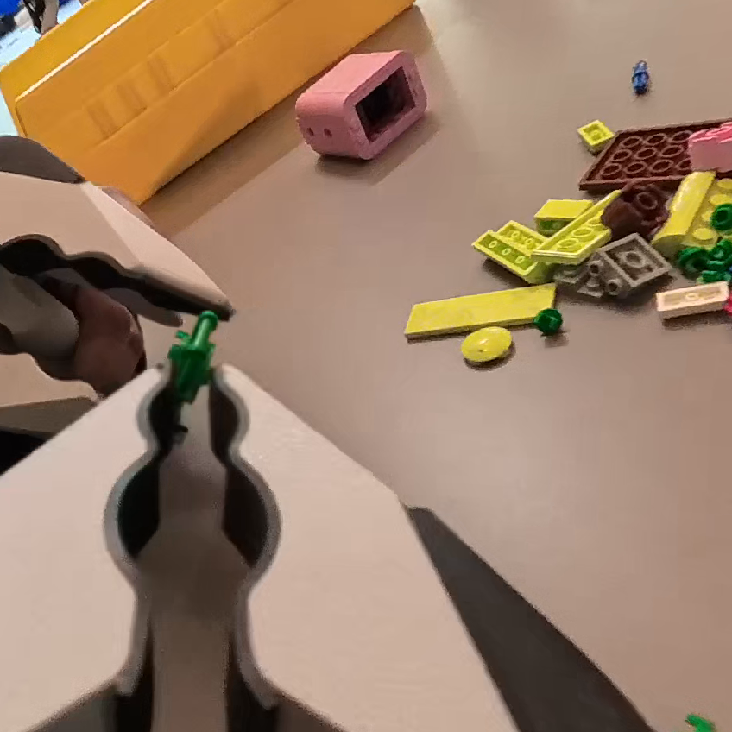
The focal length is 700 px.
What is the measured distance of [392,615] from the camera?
79mm

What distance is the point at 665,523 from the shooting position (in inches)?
7.14

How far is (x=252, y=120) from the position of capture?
1.638 ft

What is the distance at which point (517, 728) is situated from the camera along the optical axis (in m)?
0.07

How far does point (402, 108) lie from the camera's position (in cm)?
39.6

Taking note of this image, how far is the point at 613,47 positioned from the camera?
363mm

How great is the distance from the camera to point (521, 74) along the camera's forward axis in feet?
1.25
